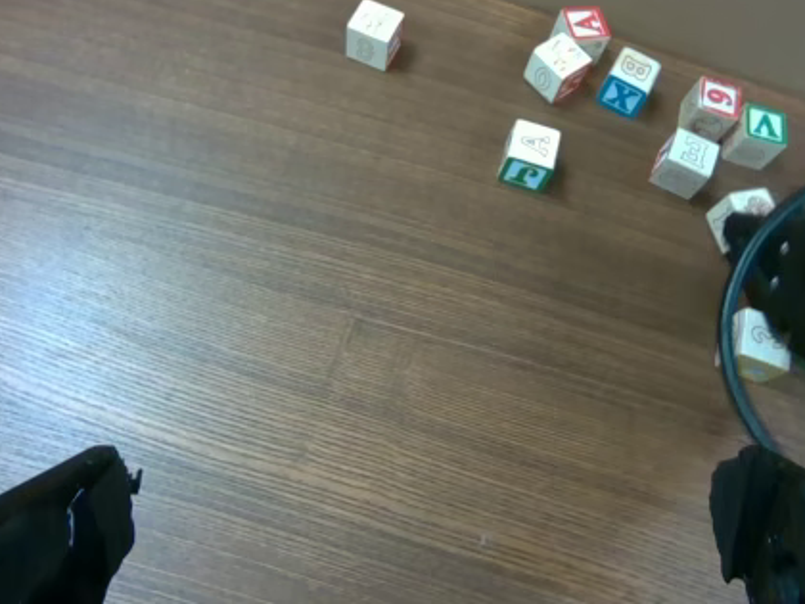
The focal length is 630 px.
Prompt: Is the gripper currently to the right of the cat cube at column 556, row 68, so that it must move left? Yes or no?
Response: No.

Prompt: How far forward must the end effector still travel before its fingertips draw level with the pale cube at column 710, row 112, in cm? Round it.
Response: 36 centimetres.

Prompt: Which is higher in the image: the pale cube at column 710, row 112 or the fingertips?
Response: The pale cube at column 710, row 112.

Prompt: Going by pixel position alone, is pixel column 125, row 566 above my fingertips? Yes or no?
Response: No.

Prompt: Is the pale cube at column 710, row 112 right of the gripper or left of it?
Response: Right.

